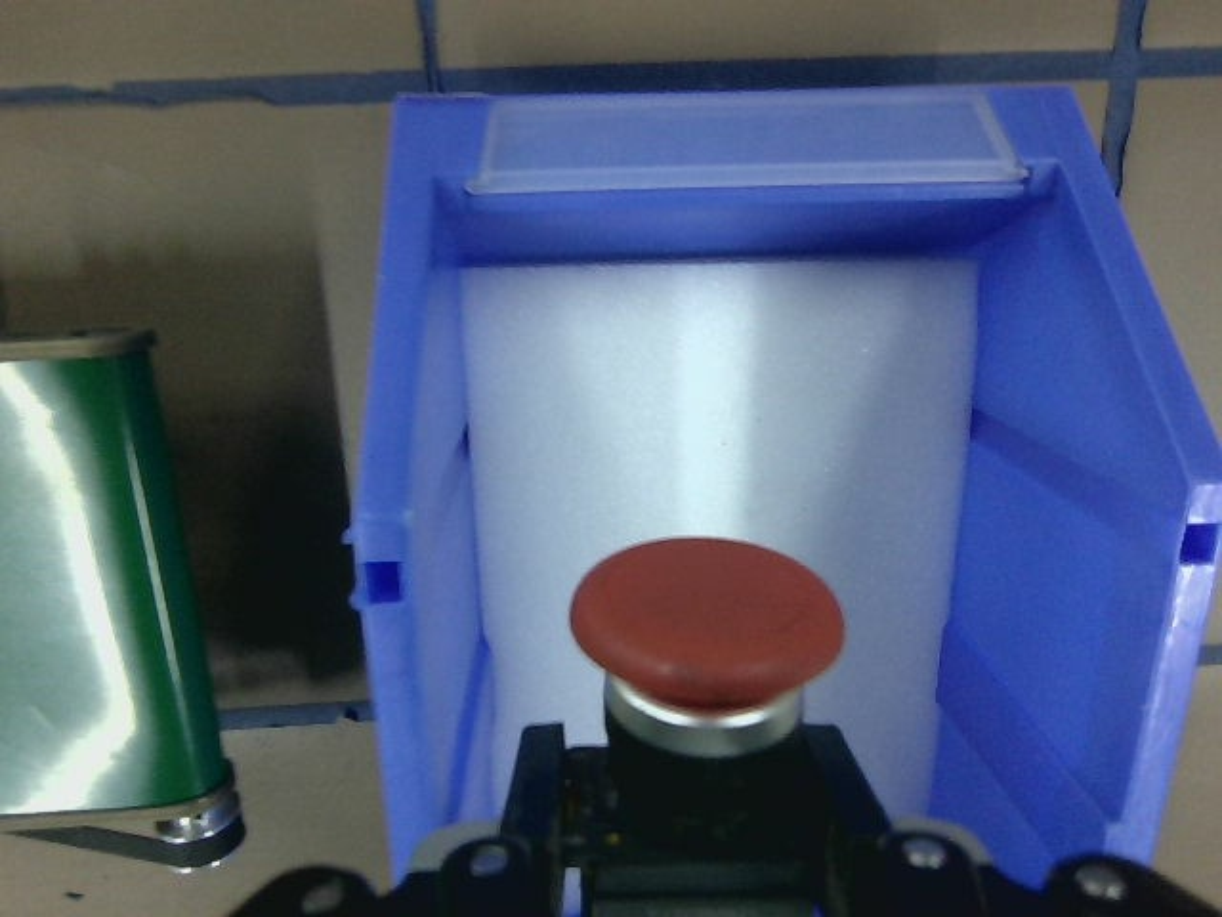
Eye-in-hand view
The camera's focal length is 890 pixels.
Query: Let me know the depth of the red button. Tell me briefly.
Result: The z-distance from the camera to the red button is 5.3 inches.
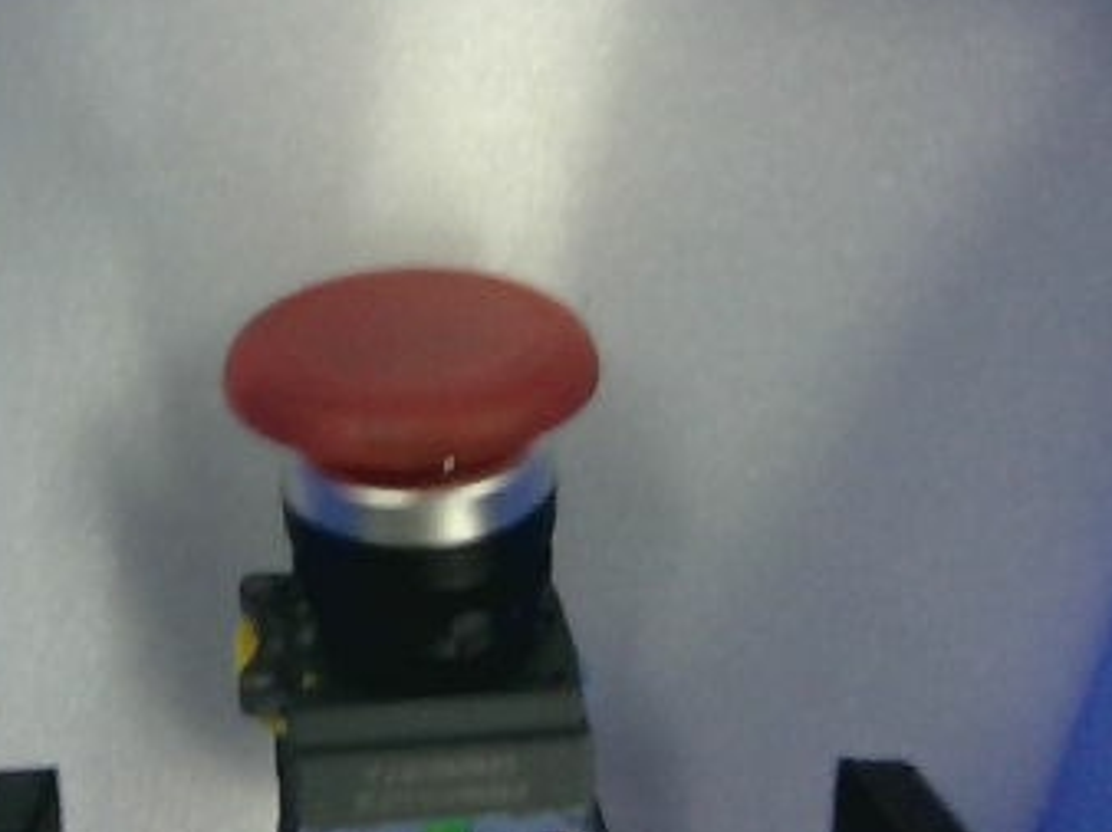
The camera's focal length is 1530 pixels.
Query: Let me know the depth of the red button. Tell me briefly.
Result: The z-distance from the camera to the red button is 6.2 inches.
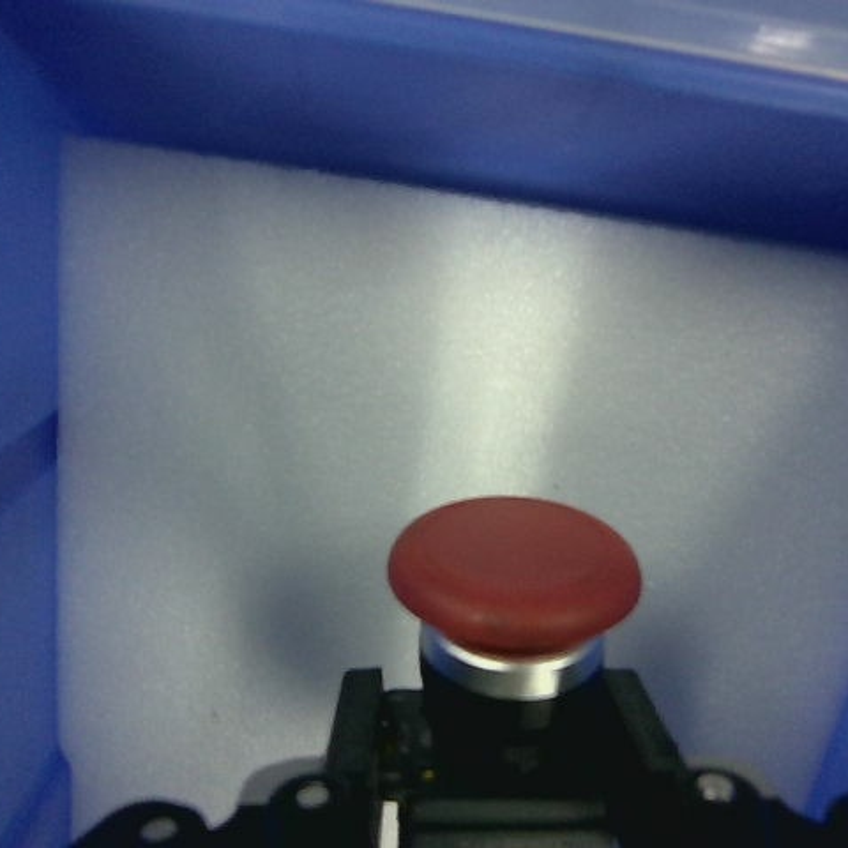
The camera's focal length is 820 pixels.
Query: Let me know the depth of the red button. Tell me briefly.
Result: The z-distance from the camera to the red button is 5.2 inches.
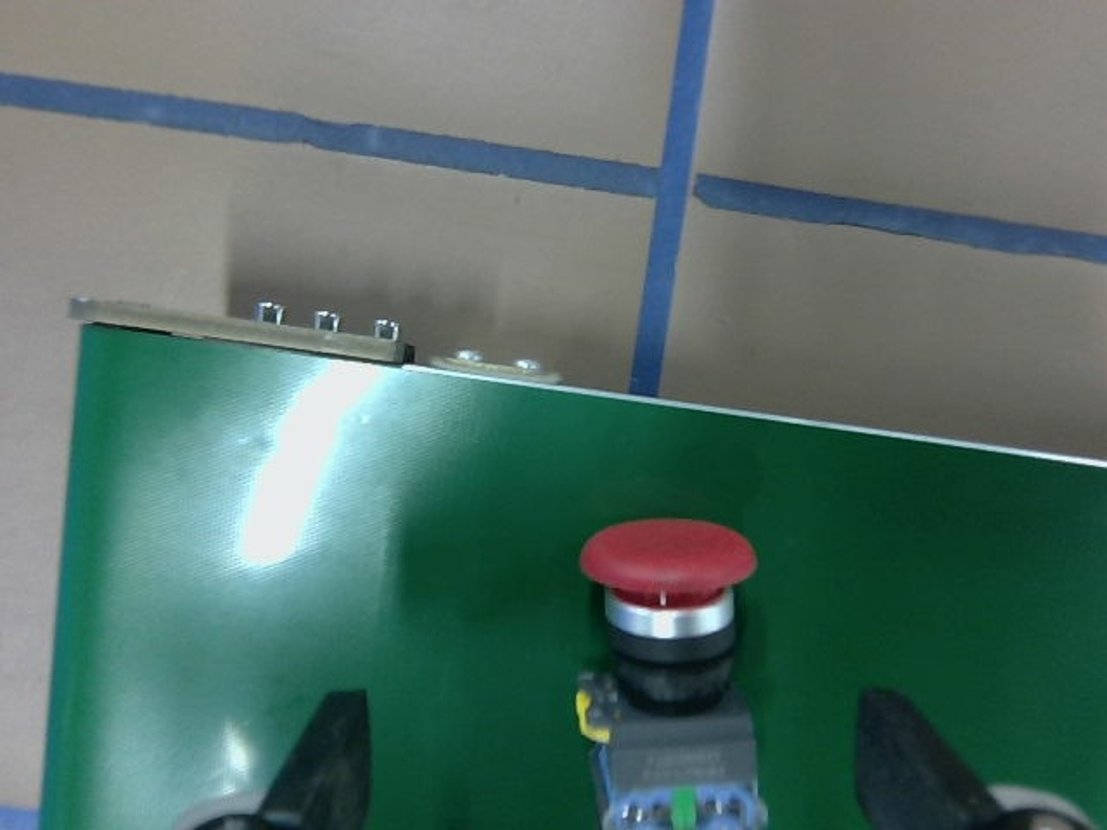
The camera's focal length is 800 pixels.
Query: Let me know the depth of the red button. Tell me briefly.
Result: The z-distance from the camera to the red button is 7.5 inches.
